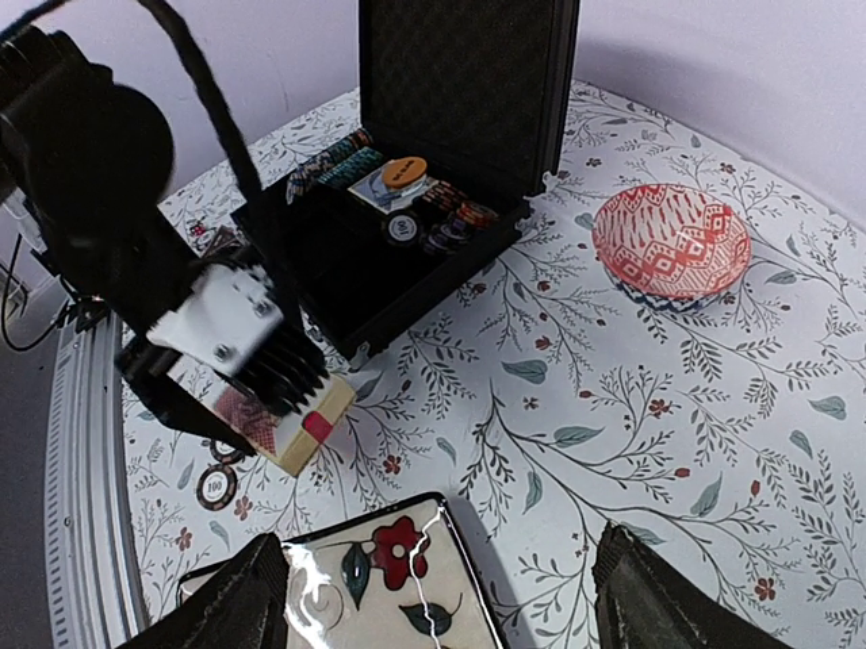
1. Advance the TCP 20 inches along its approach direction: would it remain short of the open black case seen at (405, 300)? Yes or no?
No.
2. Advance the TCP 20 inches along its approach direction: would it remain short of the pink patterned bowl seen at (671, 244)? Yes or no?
No.
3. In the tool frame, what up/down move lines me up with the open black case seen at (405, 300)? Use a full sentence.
The gripper's vertical error to the open black case seen at (405, 300), expressed in its own frame, is 1.8 inches down.
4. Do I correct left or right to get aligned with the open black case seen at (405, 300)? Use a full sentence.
The lateral correction needed for the open black case seen at (405, 300) is to the left.
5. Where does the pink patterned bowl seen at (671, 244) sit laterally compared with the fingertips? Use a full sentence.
The left/right gap between the gripper fingers and the pink patterned bowl seen at (671, 244) measures 7.5 inches right.
